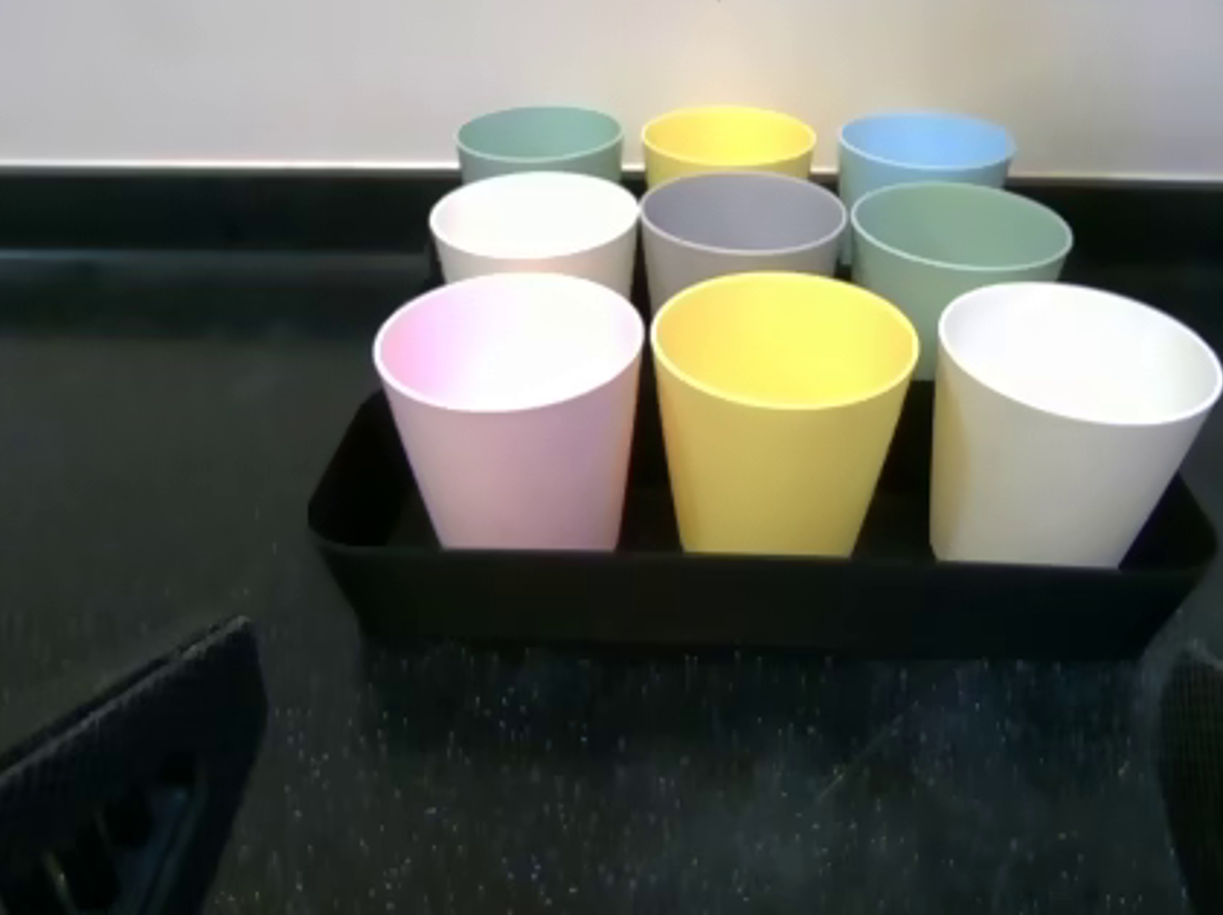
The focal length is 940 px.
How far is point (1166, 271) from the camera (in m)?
0.524
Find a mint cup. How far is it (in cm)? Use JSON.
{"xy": [954, 236], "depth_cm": 39.4}
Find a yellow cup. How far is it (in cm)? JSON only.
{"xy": [785, 347], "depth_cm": 31.8}
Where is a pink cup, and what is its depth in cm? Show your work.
Position in the image: (509, 350)
Endpoints: (509, 274), (509, 547)
Size in pixels = 547 - 274 = 273 px
Actual size: about 8.5 cm
Distance = focal length * actual size / size in pixels = 940 * 8.5 / 273 = 29.3 cm
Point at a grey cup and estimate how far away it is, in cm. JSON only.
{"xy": [727, 222], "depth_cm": 40.3}
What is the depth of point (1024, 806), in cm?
24.7
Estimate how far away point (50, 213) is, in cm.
53.0
